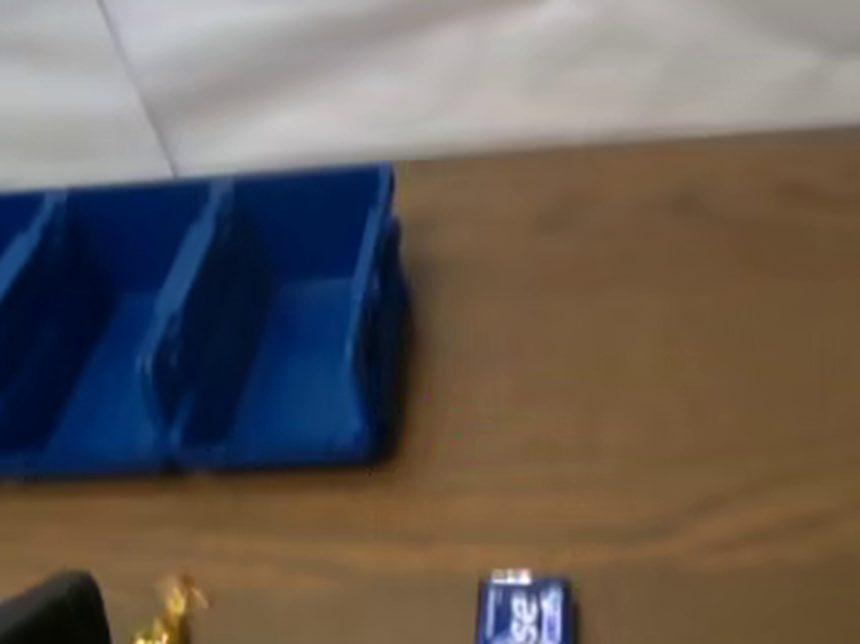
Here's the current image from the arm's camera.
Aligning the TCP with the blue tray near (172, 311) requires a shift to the left.
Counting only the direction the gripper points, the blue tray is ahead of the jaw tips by 292 mm.
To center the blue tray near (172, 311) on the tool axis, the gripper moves 178 mm to the left and 126 mm down.
